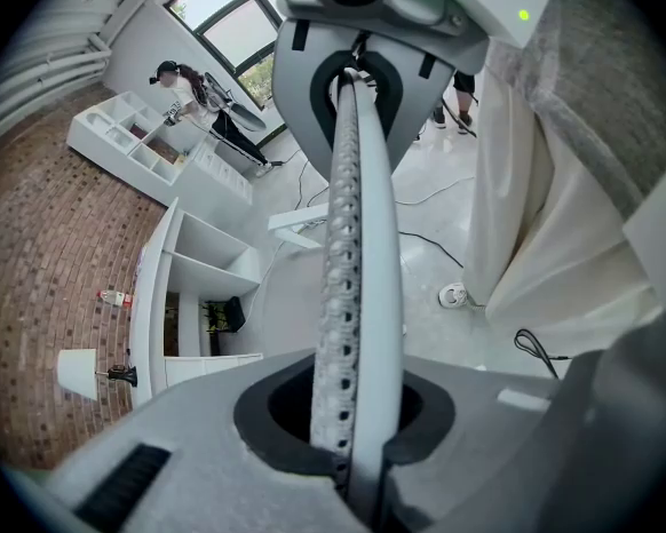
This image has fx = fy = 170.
### From this vantage point, how far off is pixel column 260, row 193?
A. 3.0 meters
B. 1.7 meters
B

### From this vantage point, how far off is pixel column 253, row 172?
A. 2.0 meters
B. 4.3 meters
A

### From this vantage point, how far off is pixel column 211, row 213?
A. 0.8 meters
B. 1.5 meters
B

### From this vantage point, how far off is pixel column 267, row 251?
A. 4.5 meters
B. 3.0 meters
C. 2.0 meters
D. 1.3 meters
D

### From this vantage point, how far off is pixel column 300, row 193?
A. 0.8 meters
B. 0.5 meters
C. 2.4 meters
D. 1.4 meters
D

### From this vantage point, how far off is pixel column 234, row 188?
A. 1.5 meters
B. 0.3 meters
C. 3.1 meters
D. 0.7 meters
A

### More than 0.7 meters between the camera and pixel column 234, row 172?
A. No
B. Yes
B

